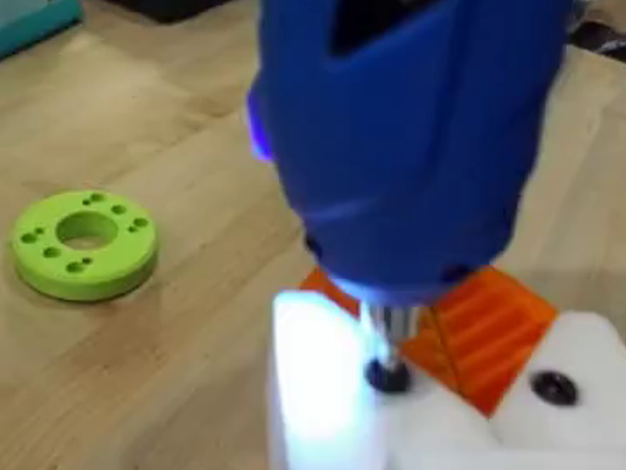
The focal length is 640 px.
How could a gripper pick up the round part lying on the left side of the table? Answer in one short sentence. Grasp it by opposite sides of its outer rim and lift it straight up.
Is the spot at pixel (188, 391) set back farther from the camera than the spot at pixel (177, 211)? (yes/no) no
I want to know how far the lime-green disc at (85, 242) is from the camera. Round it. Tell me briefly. It's about 40 centimeters away.
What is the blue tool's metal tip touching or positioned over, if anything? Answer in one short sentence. Its metal tip is at a dark screw or hole on a white part.
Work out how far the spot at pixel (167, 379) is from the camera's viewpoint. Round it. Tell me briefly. It's 34 centimeters away.
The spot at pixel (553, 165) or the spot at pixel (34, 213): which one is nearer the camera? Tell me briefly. the spot at pixel (34, 213)
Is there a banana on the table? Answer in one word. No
